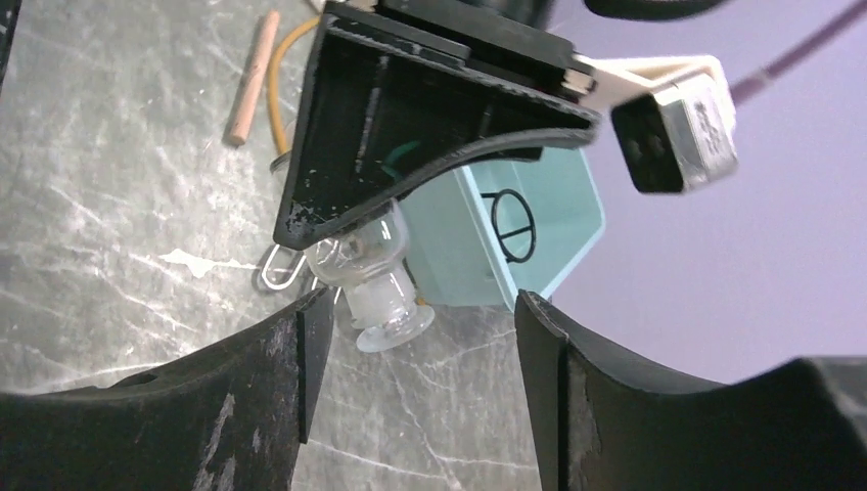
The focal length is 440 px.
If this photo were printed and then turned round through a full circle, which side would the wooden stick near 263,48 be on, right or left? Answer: left
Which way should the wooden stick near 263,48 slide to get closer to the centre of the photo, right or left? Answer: right
